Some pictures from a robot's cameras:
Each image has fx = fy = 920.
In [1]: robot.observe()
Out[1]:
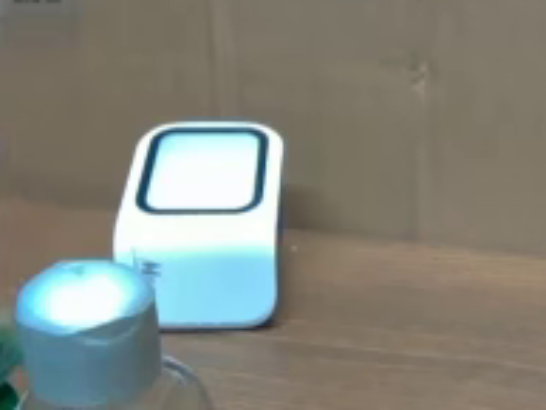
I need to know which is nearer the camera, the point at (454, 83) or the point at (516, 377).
point at (516, 377)

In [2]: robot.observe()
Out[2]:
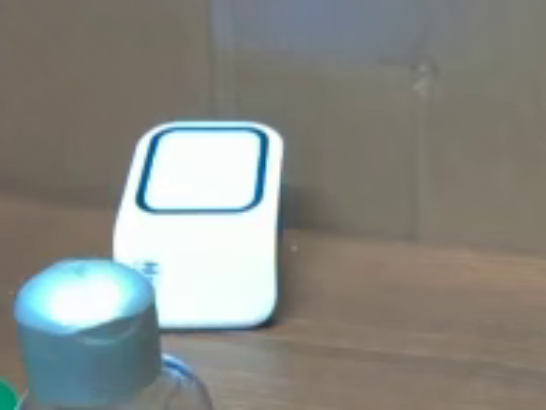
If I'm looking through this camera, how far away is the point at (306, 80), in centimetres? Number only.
64.6

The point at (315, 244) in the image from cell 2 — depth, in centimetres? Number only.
65.2

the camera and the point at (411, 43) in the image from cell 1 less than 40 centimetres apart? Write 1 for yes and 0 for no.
0

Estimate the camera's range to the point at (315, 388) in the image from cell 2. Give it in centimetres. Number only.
47.4

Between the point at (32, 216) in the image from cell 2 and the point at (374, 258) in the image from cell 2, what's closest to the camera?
point at (374, 258) in the image from cell 2

